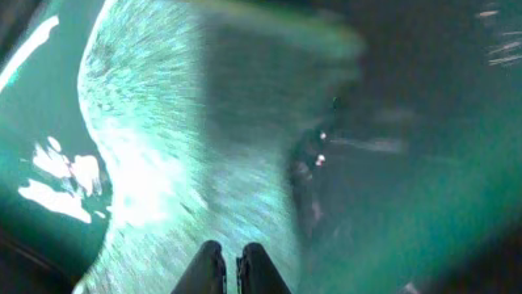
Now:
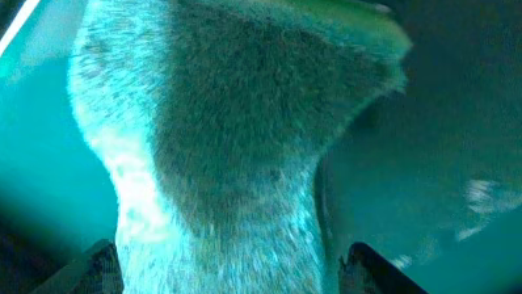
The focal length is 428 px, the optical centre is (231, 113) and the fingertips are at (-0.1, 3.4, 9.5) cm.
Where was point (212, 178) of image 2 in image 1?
[200, 159]
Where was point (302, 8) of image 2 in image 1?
[271, 17]
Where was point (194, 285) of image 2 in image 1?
[184, 257]
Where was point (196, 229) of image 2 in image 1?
[186, 205]
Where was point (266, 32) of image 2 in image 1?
[243, 35]
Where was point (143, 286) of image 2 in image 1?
[139, 266]
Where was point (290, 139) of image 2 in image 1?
[264, 123]
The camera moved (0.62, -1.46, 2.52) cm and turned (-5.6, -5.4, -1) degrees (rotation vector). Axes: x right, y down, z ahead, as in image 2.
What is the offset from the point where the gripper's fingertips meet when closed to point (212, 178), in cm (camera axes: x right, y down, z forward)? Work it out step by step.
In image 1: (200, 159)
Lens distortion: small
Corrected for the turn = (200, 159) rotated by (5.6, 5.4, 1) degrees = (240, 117)
Parallax in y = 117 - 178 = -61 px
Pixels from centre = 117 - 113 = 4 px
Depth = (focal length * move down - pixels from centre * move ahead) / parallax = (428 * (-1.46) - 4 * 2.52) / (-61) = (-624.88 - 10.08) / (-61) = -634.96 / (-61) = 10.4 cm
Right of the camera = (x - centre x) * depth / focal length = (212 - 231) * 10.4 / 428 = -0.5 cm
Down from the camera = (y - centre y) * depth / focal length = (178 - 113) * 10.4 / 428 = 1.6 cm
From the fingertips = (right, down, depth) - fingertips = (-0.5, 1.6, 10.4) - (-0.1, 3.4, 9.5) = (-0.4, -1.8, 0.9) cm
Between the fingers? no
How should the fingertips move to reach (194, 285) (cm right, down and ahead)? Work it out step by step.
In image 1: (184, 257)
Lens distortion: small
Corrected for the turn = (184, 257) rotated by (5.6, 5.4, 1) degrees = (223, 211)
Parallax in y = 211 - 285 = -74 px
Pixels from centre = 211 - 113 = 98 px
Depth = (focal length * move down - pixels from centre * move ahead) / parallax = (428 * (-1.46) - 98 * 2.52) / (-74) = (-624.88 - 246.96) / (-74) = -871.84 / (-74) = 11.8 cm
Right of the camera = (x - centre x) * depth / focal length = (194 - 231) * 11.8 / 428 = -1.0 cm
Down from the camera = (y - centre y) * depth / focal length = (285 - 113) * 11.8 / 428 = 4.7 cm
From the fingertips = (right, down, depth) - fingertips = (-1.0, 4.7, 11.8) - (-0.1, 3.4, 9.5) = (-0.9, 1.3, 2.3) cm
Between the fingers? no
